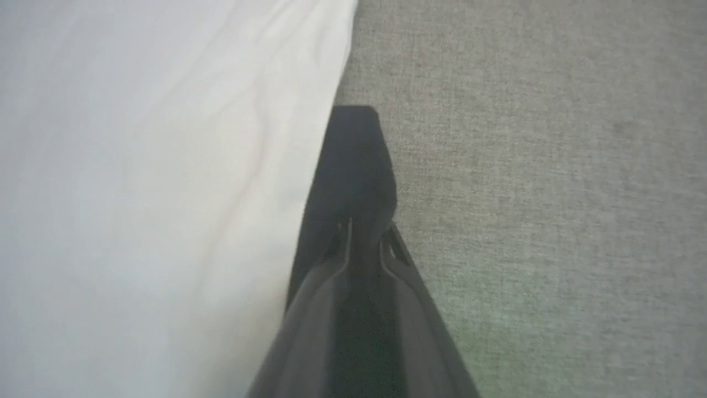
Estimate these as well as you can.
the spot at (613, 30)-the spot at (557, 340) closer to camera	spot at (557, 340)
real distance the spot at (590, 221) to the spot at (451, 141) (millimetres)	59
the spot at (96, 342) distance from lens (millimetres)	88
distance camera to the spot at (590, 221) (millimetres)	99
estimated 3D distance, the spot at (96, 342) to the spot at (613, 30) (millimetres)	241
